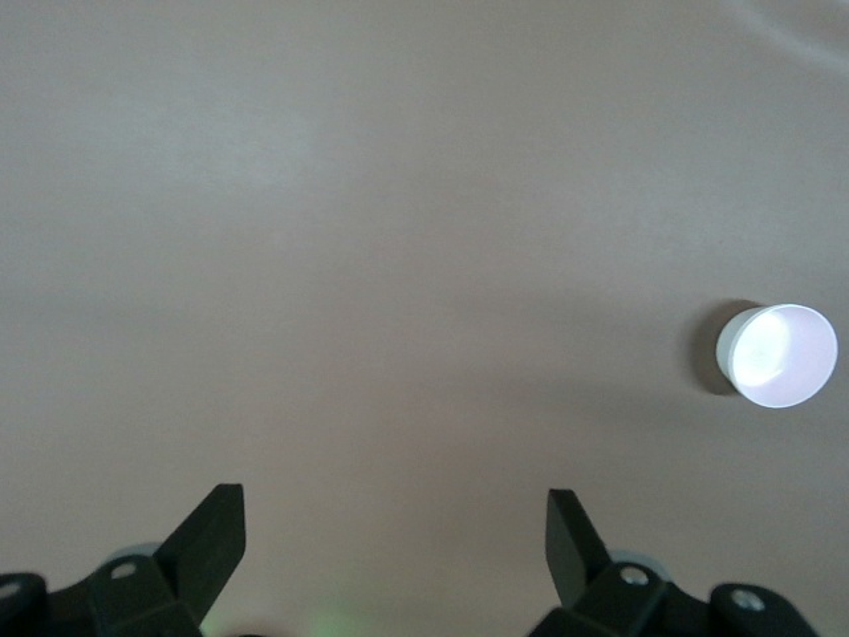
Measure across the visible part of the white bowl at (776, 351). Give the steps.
Physical size ≈ 11.5 cm
Edges: (770, 307), (786, 407)
Size in pixels = √((786 − 770)² + (407 − 307)²) = 101 px
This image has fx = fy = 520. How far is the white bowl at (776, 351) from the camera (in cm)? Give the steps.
Depth = focal length × physical size / size in pixels = 520 × 11.5 / 101 = 59.2 cm
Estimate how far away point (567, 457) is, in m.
0.639
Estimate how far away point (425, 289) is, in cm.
59.7
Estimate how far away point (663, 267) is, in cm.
60.1
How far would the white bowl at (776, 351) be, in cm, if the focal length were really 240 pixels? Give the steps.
Depth = focal length × physical size / size in pixels = 240 × 11.5 / 101 = 27.3 cm
